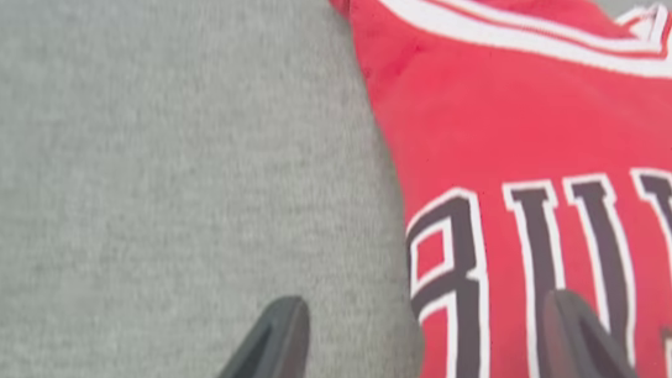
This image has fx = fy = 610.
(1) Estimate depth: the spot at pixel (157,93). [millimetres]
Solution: 239 mm
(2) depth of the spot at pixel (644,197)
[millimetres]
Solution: 149 mm
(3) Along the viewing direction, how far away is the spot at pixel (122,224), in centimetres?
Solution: 20 cm
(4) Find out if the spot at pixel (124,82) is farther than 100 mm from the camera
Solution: Yes
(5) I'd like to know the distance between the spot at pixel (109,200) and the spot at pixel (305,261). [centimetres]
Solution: 7 cm
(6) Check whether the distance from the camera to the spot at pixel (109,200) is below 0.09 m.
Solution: No
